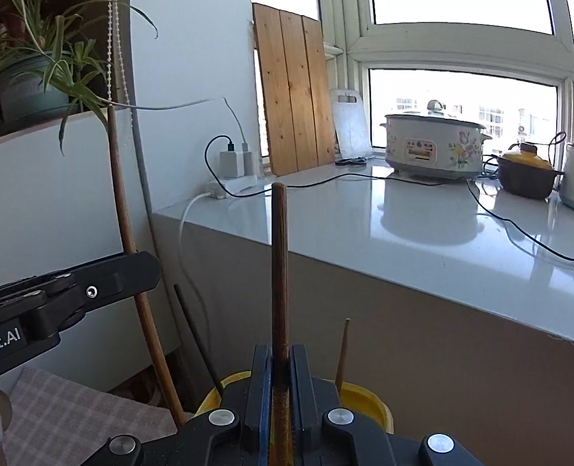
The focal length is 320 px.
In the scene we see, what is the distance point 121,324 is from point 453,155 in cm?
77.0

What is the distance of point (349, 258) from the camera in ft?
1.09

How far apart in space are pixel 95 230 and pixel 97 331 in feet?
0.62

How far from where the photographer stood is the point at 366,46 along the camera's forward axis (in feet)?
2.90

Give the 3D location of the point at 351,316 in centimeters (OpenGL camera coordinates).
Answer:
(6.8, -8.6, -32.2)

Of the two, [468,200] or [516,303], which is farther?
[468,200]

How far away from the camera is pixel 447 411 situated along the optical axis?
0.27 metres

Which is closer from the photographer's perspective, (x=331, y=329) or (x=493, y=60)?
(x=331, y=329)

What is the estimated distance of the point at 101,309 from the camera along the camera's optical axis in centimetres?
50.4

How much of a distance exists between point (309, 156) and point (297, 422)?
801 millimetres

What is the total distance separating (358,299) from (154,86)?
48.3cm

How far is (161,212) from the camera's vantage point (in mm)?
540

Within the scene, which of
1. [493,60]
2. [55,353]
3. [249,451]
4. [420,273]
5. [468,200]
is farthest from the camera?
[493,60]

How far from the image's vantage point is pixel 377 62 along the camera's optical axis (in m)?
0.89

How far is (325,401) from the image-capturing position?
83 mm

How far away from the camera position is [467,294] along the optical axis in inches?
9.94

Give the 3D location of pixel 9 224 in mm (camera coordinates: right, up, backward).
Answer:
(-416, 29, -352)

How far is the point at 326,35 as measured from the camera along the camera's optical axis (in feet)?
2.96

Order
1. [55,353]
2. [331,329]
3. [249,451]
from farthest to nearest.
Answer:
[55,353], [331,329], [249,451]

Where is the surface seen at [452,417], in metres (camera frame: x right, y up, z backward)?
(0.176, -0.185, -0.263)

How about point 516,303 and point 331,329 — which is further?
point 331,329

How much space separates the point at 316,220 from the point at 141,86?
0.38m

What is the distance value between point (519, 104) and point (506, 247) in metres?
0.65
